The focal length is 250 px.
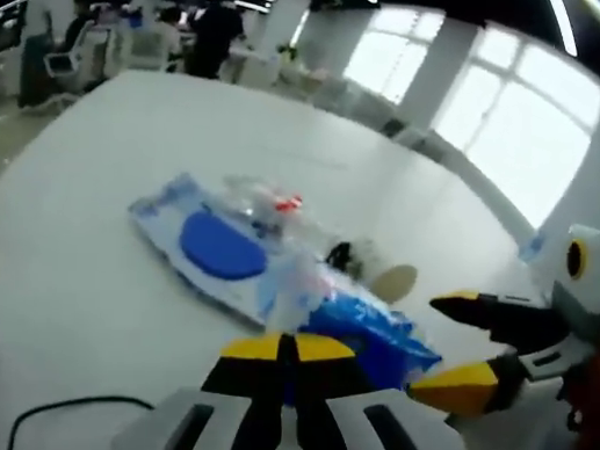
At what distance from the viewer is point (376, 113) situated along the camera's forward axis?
7.592 ft

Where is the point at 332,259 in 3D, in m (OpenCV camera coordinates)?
(0.043, 0.044, 0.319)

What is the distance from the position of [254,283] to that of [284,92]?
311.6 cm

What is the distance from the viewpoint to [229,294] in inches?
8.77

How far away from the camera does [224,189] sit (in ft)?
1.140

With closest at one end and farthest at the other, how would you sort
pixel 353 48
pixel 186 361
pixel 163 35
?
pixel 186 361 < pixel 163 35 < pixel 353 48

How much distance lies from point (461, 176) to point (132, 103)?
8.895ft

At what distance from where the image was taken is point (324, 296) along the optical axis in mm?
132

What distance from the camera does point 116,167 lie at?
11.41 inches

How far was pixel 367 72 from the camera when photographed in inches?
134.71

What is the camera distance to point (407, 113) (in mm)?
2738

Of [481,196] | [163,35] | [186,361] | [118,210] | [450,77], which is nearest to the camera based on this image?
[186,361]

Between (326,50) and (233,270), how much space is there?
5606 mm

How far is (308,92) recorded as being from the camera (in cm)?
277.9

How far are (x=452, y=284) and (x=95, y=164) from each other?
688 mm

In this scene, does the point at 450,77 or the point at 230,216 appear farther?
the point at 450,77

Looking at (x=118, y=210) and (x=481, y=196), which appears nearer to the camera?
(x=118, y=210)

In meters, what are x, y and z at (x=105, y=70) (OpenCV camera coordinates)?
(-2.492, -2.052, 1.955)

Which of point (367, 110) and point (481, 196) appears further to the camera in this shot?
point (367, 110)

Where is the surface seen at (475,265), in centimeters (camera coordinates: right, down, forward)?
(50.9, 11.3, 57.5)

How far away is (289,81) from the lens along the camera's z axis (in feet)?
9.381

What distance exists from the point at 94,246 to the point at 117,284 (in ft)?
0.190

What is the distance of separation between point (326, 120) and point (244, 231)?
2.783 feet
